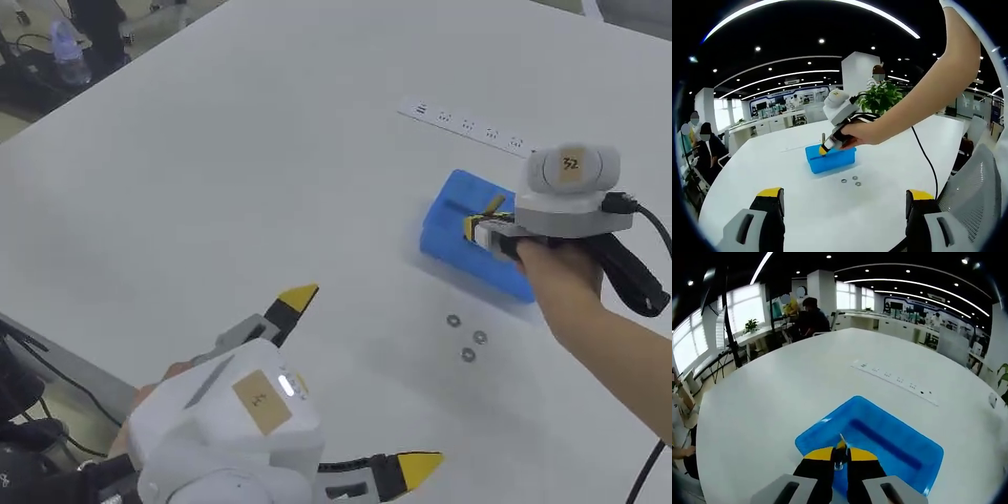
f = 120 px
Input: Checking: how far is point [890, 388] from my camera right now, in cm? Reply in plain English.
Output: That's 28.7 centimetres.
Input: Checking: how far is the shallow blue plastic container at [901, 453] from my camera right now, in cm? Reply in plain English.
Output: That's 14.0 centimetres.
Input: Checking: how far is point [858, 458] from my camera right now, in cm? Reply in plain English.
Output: That's 7.7 centimetres.
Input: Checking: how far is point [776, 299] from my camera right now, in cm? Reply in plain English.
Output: That's 122.7 centimetres.
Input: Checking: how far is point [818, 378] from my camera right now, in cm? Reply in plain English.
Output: That's 32.8 centimetres.
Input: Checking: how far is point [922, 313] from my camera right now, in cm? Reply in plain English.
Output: That's 341.4 centimetres.
